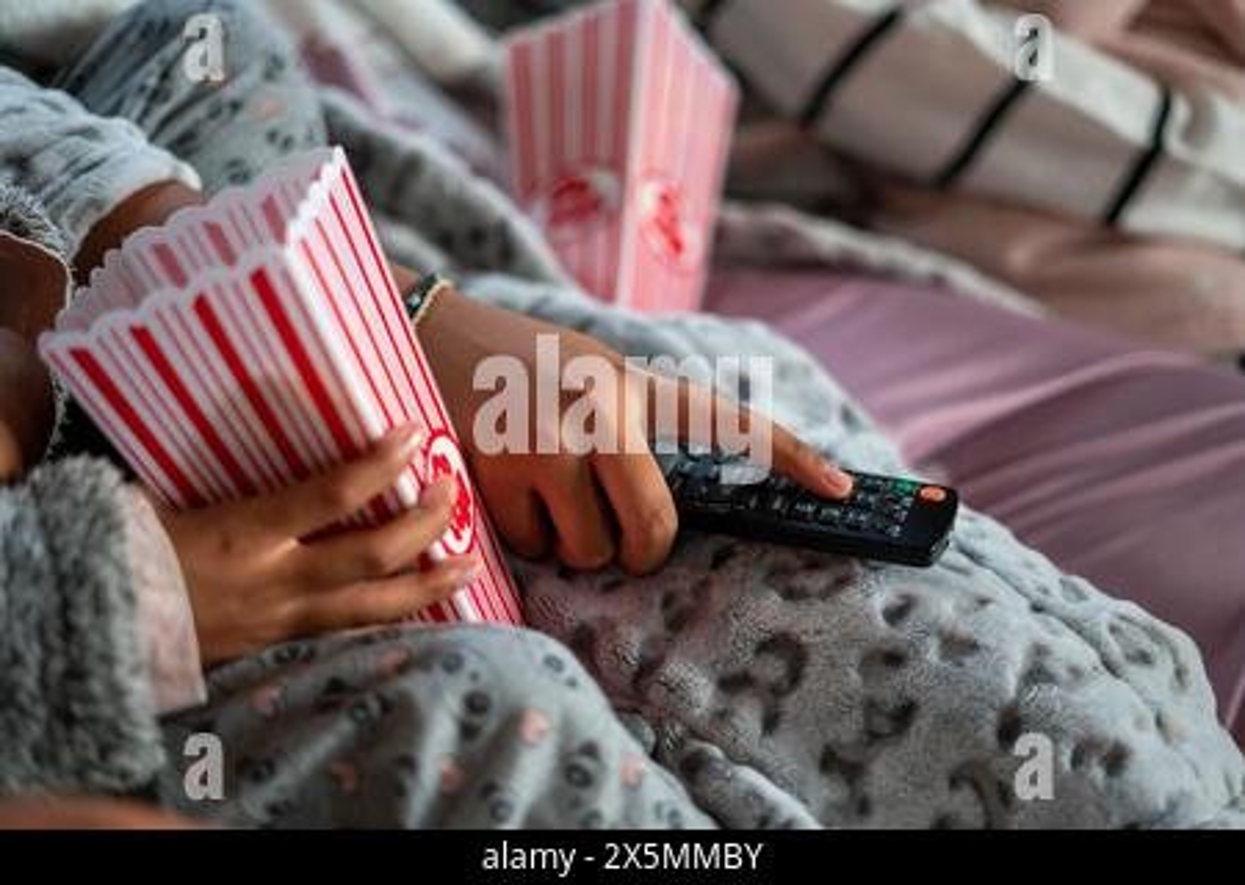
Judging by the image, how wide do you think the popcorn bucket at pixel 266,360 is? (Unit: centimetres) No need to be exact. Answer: 11 cm
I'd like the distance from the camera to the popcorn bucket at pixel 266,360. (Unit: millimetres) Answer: 720 mm
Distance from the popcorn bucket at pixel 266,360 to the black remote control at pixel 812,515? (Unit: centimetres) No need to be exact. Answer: 22 cm
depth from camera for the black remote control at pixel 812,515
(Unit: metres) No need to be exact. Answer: 0.82 m
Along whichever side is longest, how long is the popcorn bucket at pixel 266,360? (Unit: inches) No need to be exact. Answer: 7 in
